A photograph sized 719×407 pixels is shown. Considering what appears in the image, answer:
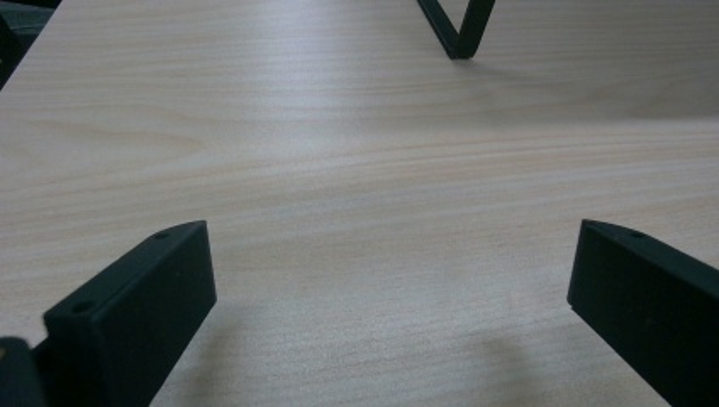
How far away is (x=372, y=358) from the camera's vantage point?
10.0 cm

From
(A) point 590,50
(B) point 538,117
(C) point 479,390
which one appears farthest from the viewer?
(A) point 590,50

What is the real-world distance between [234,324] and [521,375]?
0.263 ft

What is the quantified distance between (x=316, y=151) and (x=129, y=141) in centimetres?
7.1

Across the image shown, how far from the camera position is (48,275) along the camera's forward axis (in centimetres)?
10.6

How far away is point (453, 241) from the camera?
125 mm

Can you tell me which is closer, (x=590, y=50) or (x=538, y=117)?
(x=538, y=117)

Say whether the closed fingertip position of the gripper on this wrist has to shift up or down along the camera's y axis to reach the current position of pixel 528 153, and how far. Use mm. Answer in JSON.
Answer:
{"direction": "up", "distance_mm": 29}

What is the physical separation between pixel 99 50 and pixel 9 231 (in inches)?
4.06

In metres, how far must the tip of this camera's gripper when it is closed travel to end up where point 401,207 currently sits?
0.021

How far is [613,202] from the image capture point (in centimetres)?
14.2

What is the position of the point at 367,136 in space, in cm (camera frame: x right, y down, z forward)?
(0.3, -2.8, 15.3)

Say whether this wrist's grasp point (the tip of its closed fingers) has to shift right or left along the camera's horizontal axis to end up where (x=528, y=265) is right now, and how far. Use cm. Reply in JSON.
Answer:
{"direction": "right", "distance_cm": 4.6}

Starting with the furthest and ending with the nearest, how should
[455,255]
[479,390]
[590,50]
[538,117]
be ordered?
[590,50]
[538,117]
[455,255]
[479,390]

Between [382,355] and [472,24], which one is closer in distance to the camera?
[382,355]

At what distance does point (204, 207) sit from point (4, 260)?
2.22 inches

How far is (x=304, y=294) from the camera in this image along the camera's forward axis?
0.360ft

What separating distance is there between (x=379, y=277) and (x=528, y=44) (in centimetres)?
17.7

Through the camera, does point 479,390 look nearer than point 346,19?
Yes

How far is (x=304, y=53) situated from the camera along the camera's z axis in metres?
0.187

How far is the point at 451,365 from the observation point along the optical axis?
0.101 m

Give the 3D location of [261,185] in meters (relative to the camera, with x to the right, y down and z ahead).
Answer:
(-0.035, -0.007, 0.133)

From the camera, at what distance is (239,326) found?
10.2 cm

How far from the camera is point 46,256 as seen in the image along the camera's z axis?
109 millimetres

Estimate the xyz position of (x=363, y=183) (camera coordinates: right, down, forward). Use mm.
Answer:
(2, -8, 138)

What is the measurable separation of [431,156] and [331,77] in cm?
6.6

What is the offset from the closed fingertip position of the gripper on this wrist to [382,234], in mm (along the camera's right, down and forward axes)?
(-2, 3, 11)
